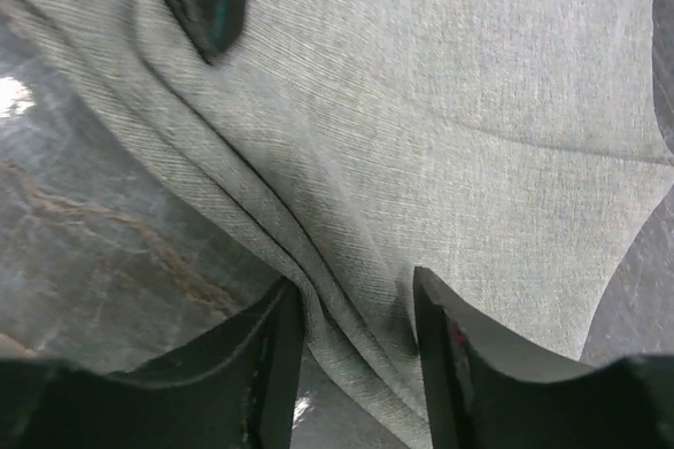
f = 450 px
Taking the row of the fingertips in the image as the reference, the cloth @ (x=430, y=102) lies above it.
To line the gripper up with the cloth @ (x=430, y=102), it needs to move 3 centimetres right.
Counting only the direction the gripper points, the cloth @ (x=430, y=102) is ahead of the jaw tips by 7 centimetres.
